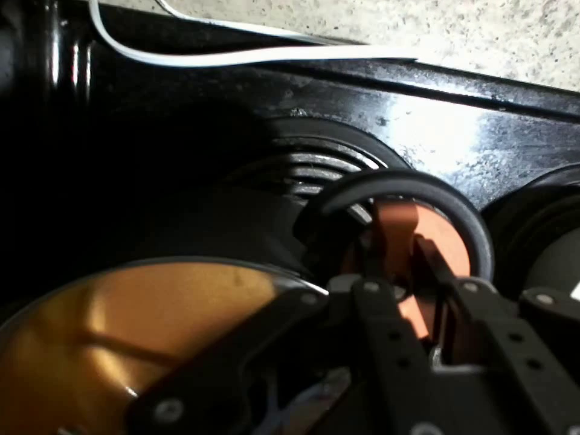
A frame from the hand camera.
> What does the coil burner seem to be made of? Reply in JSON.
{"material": "metal"}
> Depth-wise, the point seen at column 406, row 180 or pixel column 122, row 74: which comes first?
Should be the point seen at column 406, row 180.
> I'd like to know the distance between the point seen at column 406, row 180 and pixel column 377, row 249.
Close to 3.0 centimeters.
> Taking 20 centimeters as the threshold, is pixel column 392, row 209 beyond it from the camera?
No.
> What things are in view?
A black stovetop with coil burners, a golden-brown pan or bowl, a black ring-shaped item with an orange part, a white cable, a speckled countertop and a black gripper.
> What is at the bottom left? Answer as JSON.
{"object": "round golden-brown pan or bowl"}
